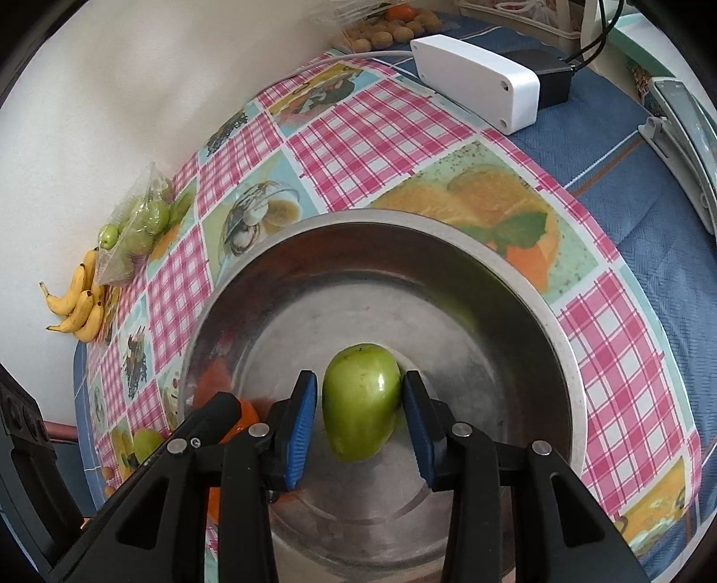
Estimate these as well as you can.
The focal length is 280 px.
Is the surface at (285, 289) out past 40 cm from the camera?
No
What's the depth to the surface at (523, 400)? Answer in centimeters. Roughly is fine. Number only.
10
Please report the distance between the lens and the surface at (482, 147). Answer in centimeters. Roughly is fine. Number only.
15
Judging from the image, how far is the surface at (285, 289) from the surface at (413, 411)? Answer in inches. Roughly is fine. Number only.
5
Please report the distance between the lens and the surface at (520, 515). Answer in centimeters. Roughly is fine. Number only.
5
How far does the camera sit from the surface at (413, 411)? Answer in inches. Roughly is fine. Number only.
4
